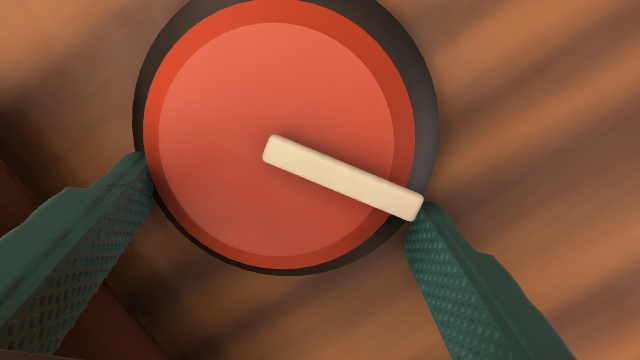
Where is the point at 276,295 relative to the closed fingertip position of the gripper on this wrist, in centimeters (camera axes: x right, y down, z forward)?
(-0.5, 4.1, 1.8)

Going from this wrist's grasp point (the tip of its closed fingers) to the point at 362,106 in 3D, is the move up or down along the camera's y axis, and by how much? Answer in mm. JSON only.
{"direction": "up", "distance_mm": 34}

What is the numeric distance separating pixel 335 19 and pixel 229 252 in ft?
0.295

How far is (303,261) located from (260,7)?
3.52 inches

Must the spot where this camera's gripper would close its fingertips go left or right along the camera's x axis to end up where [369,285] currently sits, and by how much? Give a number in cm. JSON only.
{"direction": "right", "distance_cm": 3.6}

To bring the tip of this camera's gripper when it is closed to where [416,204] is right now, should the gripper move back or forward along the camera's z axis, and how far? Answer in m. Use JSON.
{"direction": "back", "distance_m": 0.039}

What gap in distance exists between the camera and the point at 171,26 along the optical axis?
0.191m

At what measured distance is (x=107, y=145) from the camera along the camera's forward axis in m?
0.213

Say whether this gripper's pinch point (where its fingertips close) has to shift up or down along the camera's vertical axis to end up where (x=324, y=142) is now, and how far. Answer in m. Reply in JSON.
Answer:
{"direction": "up", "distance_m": 0.023}

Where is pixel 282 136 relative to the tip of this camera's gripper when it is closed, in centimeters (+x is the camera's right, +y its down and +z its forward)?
(0.1, -2.5, -3.4)

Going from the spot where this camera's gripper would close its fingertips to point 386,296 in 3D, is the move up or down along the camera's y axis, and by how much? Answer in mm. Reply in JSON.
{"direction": "down", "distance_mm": 41}

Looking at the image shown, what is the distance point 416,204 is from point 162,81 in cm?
9.5

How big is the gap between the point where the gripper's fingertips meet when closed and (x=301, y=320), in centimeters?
5.6

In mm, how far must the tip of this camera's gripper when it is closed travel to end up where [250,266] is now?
30

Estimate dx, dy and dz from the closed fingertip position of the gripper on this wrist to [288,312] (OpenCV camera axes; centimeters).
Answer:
(0.0, 4.8, 2.0)

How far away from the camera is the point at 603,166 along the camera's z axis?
20.6 cm

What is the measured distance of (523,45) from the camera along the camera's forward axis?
0.196 m

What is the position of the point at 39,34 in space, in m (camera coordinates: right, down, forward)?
(-0.111, -0.057, 0.203)

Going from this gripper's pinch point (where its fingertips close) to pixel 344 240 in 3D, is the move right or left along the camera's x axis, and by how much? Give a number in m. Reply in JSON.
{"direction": "right", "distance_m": 0.023}

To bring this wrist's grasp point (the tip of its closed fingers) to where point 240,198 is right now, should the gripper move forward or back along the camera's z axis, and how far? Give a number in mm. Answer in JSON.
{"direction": "back", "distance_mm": 28}
